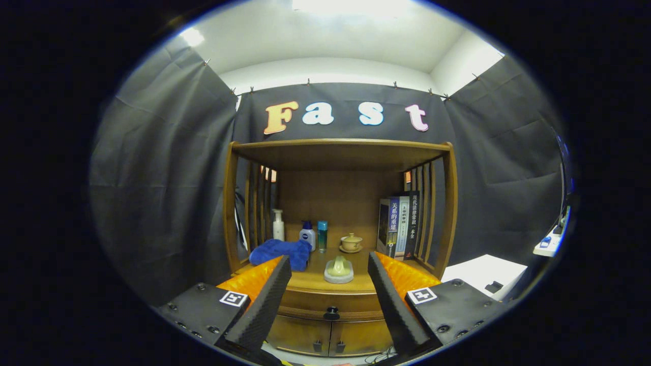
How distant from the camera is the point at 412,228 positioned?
1.599 ft

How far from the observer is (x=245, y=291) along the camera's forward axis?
0.248 feet

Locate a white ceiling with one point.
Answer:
[330,40]

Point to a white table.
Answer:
(483,272)

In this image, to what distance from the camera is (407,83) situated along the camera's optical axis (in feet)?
3.862

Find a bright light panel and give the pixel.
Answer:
(351, 6)

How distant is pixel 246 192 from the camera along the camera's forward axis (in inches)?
18.81

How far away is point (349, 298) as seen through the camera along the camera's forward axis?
12.22 inches

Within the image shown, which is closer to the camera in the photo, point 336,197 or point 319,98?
point 336,197

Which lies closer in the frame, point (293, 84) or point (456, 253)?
point (456, 253)

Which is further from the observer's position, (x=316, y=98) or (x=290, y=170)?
(x=316, y=98)

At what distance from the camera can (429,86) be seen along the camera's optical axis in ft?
3.826

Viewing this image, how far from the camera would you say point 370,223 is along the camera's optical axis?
0.685 m

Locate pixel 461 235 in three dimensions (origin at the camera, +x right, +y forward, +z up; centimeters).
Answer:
(104.3, 95.3, -41.4)

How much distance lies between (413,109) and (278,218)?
4.554 feet

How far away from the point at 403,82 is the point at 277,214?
5.617ft

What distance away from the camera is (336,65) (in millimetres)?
1220

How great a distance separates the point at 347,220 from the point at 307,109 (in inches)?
40.00

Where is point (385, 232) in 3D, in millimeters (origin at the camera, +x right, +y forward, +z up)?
(196, 535, -169)

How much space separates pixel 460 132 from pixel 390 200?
4.071 feet
